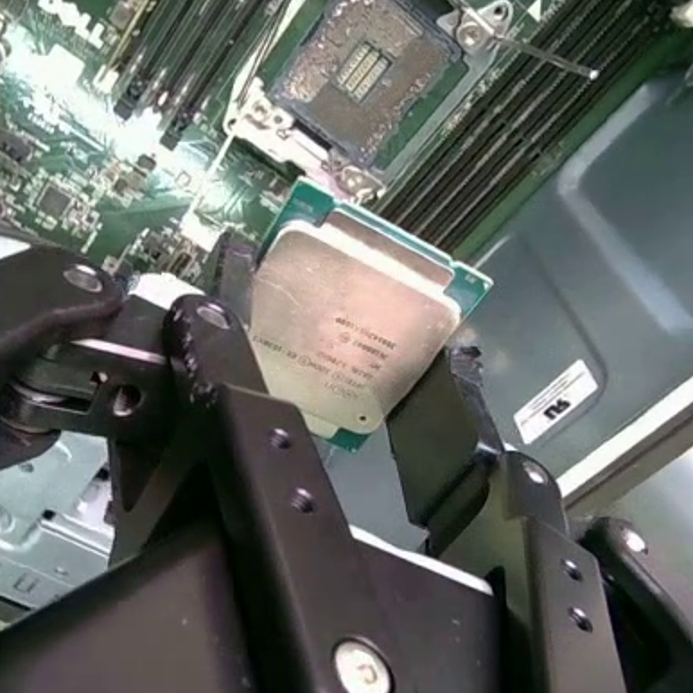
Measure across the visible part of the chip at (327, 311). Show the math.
Real size ≈ 4.3 cm
Edges: (255, 269), (426, 369)
Apparent size = √((426 - 255)² + (369 - 269)²) = 198 px
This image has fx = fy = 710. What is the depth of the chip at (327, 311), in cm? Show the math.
Distance = focal length × real size / apparent size = 710 × 4.3 / 198 = 15.4 cm
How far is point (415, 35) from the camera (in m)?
0.27
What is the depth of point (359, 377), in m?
0.15
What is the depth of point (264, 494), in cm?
7.7
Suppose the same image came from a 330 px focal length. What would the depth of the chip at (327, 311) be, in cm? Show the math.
Distance = focal length × real size / apparent size = 330 × 4.3 / 198 = 7.2 cm
